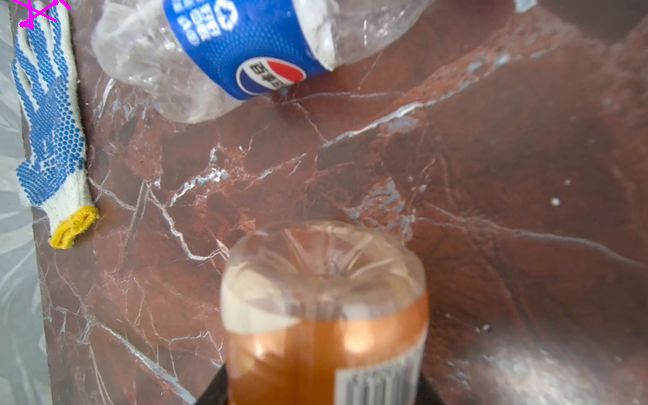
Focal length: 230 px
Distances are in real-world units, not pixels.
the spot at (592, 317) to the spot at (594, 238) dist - 23 mm.
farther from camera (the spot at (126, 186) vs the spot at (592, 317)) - The spot at (126, 186).
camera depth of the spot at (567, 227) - 77 mm.
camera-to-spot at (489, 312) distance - 85 mm.
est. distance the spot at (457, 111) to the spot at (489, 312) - 69 mm.
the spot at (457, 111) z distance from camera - 87 mm.
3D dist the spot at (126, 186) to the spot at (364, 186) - 185 mm.
